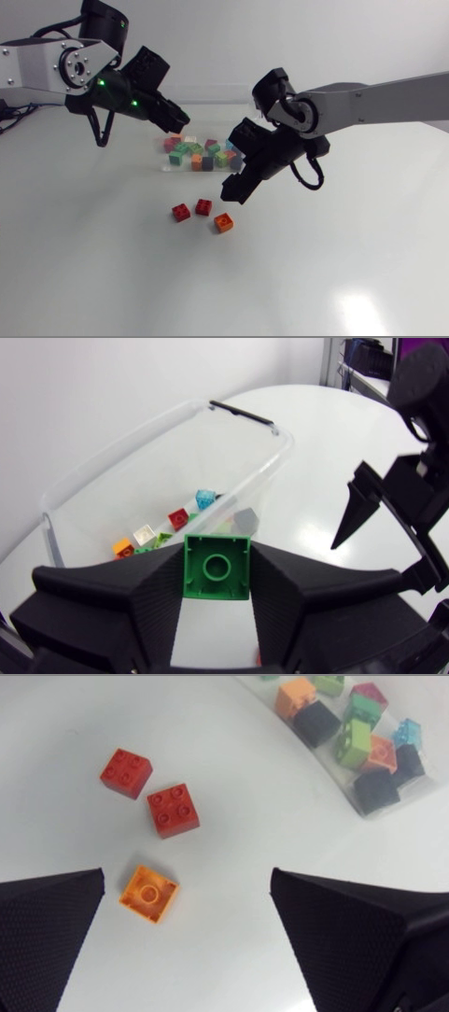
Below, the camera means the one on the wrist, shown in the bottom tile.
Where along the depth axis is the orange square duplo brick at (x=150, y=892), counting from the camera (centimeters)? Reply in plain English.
18.9 centimetres from the camera.
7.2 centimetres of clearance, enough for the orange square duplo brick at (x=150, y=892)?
Yes.
